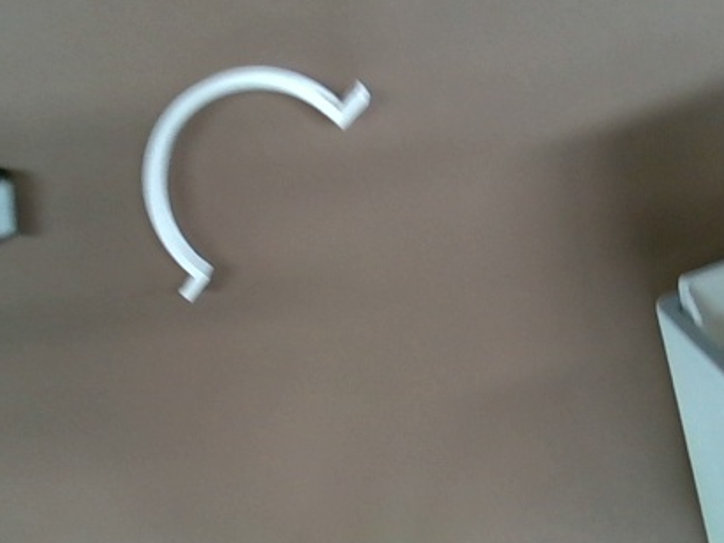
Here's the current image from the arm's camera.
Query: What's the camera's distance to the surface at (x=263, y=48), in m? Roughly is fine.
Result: 0.47 meters.
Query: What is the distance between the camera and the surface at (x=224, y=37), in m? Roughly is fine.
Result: It's 0.46 meters away.
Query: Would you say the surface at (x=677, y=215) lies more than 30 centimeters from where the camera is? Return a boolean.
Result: True
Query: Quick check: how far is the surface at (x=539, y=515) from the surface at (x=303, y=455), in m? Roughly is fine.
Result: That's roughly 0.23 meters.
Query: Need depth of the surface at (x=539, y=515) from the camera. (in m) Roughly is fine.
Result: Looks like 0.63 meters.
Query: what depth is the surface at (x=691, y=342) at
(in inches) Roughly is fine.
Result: It's roughly 19 inches from the lens.
